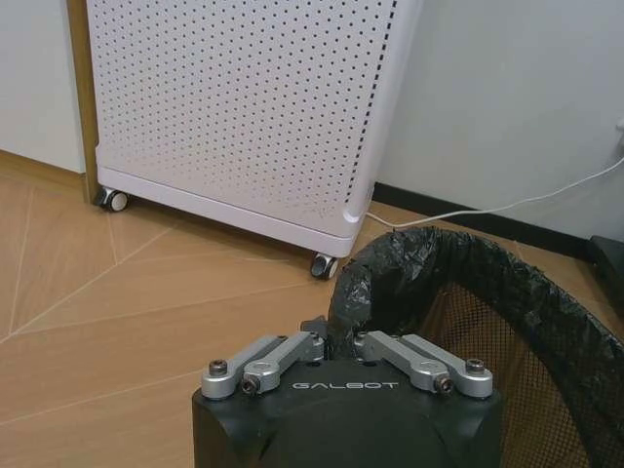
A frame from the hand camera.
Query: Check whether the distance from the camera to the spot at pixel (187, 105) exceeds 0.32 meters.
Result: Yes.
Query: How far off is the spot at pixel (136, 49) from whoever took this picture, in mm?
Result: 666
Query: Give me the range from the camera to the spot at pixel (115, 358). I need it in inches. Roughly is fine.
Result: 20
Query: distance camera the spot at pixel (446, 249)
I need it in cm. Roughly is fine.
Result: 27
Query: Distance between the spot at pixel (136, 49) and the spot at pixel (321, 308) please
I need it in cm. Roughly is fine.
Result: 56
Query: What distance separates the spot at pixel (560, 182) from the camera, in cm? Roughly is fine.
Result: 101
